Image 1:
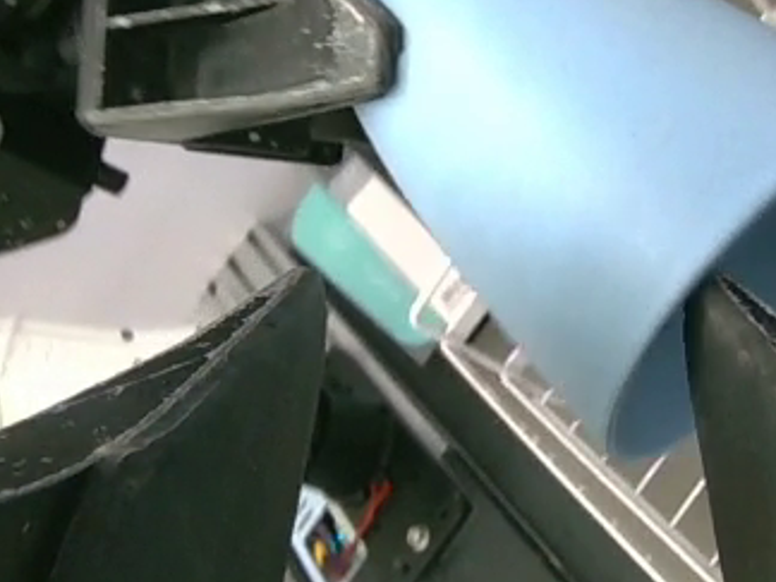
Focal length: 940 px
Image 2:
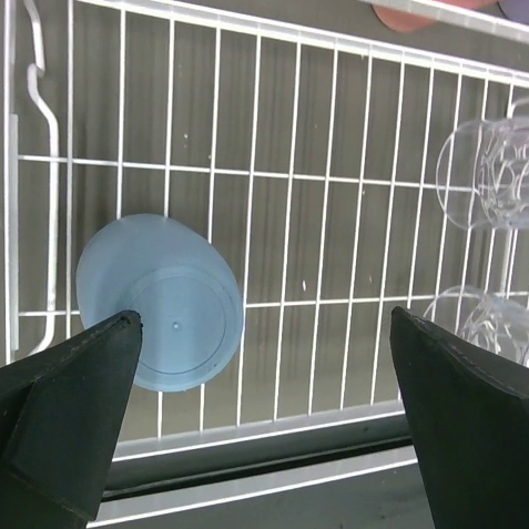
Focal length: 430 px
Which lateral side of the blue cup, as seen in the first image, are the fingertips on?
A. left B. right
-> A. left
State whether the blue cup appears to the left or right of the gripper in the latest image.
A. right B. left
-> B. left
